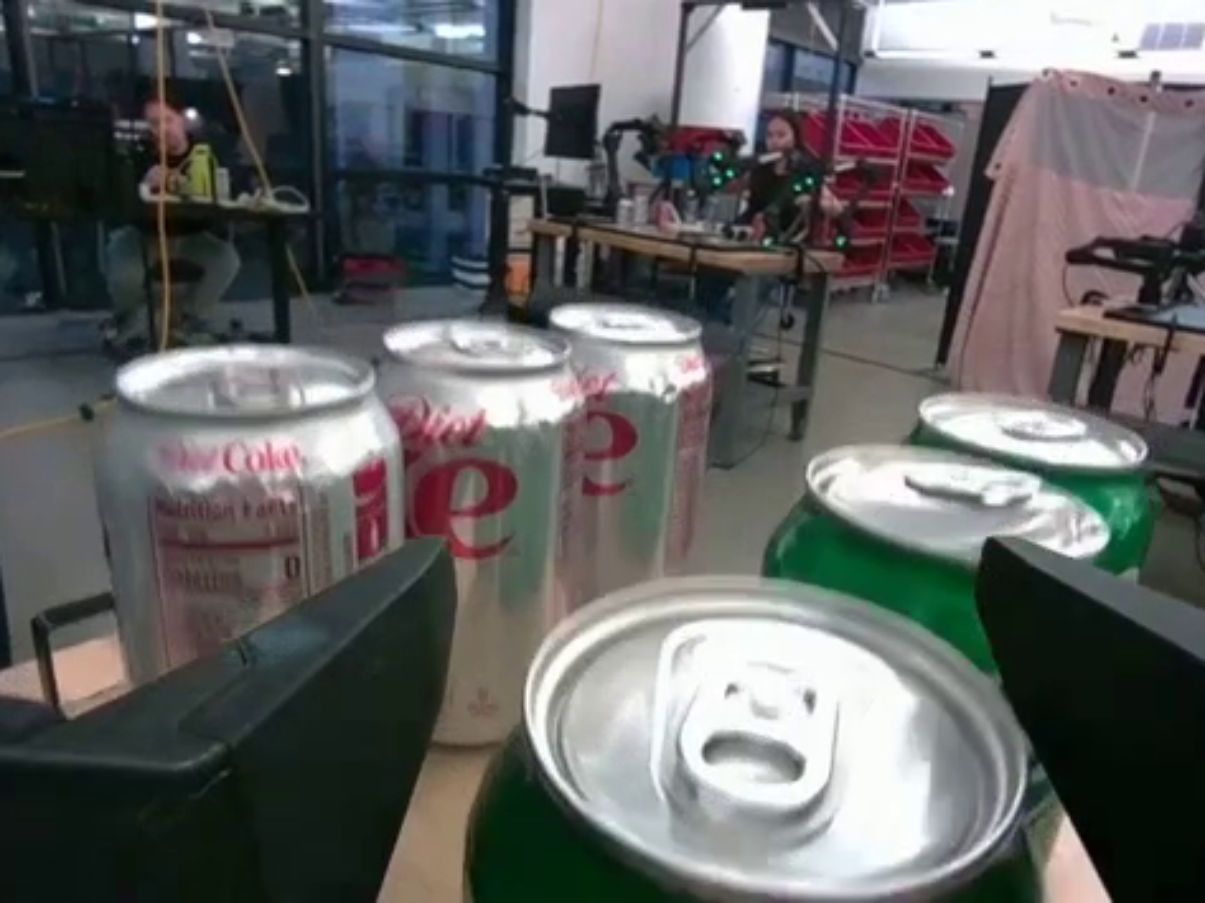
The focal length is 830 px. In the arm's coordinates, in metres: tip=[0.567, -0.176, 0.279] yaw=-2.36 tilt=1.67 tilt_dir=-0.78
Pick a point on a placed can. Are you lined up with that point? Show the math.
Placed can: at (763, 754)
Spot straight below the gripper: (737, 608)
Gap right in the picture ≈ 0.001 m
Gap up in the picture ≈ -0.026 m
Picture right, in the arm's axes = (cos(yaw), sin(yaw)) = (cos(-2.36), sin(-2.36)) = (-0.710, -0.704)
Picture up, in the arm's axes = (-sin(yaw), cos(yaw)) = (0.704, -0.710)
Move = gap right * picture right + gap up * picture up = 0.001 * (-0.710, -0.704) + (-0.026) * (0.704, -0.710) = (-0.019, 0.018) m
Goal = tip + move = (0.567, -0.176) + (-0.019, 0.018) = (0.548, -0.158) m
Distance to move = sqrt((-0.019)^2 + 0.018^2) = 0.026 m
Lined up (within 0.02 m)? 0.026 >= 0.02, so no
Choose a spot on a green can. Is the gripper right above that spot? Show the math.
Green can: at (1053, 441)
Spot straight below the gripper: (737, 608)
Gap right in the picture ≈ 0.085 m
Gap up in the picture ≈ 0.091 m
Picture right, in the arm's axes = (cos(yaw), sin(yaw)) = (cos(-2.36), sin(-2.36)) = (-0.710, -0.704)
Picture up, in the arm's axes = (-sin(yaw), cos(yaw)) = (0.704, -0.710)
Move = gap right * picture right + gap up * picture up = 0.085 * (-0.710, -0.704) + 0.091 * (0.704, -0.710) = (0.004, -0.124) m
Goal = tip + move = (0.567, -0.176) + (0.004, -0.124) = (0.571, -0.300) m
Distance to move = sqrt(0.004^2 + (-0.124)^2) = 0.124 m
Lined up (within 0.02 m)? 0.124 >= 0.02, so no
